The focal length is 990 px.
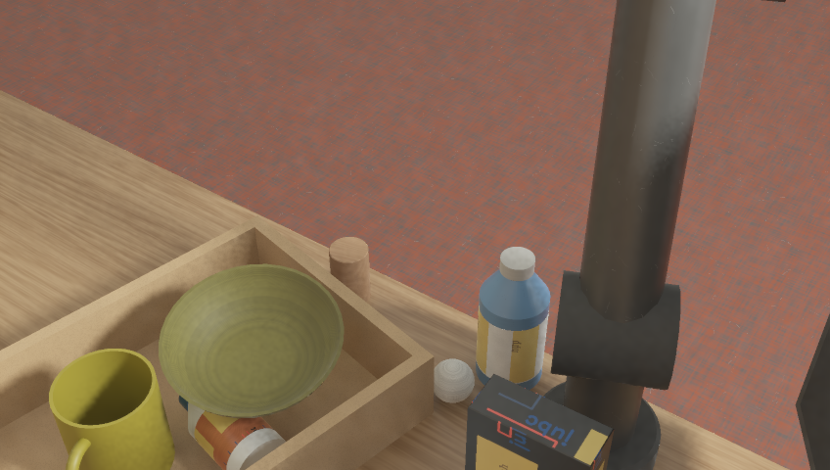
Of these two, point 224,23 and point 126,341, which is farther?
point 224,23

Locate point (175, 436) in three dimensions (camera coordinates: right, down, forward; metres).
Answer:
(-0.212, 0.178, 0.876)

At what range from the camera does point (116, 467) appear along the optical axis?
2.620 ft

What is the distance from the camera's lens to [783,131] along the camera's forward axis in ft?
8.371

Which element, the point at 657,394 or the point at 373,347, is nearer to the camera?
the point at 373,347

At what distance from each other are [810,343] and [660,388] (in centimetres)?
138.2

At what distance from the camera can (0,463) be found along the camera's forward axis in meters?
0.855

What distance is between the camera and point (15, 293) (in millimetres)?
1021

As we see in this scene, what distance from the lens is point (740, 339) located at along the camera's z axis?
1.995 meters

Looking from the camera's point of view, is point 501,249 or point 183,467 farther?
point 501,249

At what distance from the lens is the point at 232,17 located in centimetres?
303.7

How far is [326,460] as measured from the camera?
0.811 meters

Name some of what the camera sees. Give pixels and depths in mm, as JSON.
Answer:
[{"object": "ball", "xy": [453, 380], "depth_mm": 881}, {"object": "bowl", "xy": [251, 341], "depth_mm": 881}]

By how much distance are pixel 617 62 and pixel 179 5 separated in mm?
2659

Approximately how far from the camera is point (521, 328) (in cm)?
85.7

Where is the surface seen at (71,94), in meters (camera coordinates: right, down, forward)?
(-0.939, -0.385, 2.707)

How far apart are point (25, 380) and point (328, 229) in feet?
4.601

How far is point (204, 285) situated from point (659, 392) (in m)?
1.235
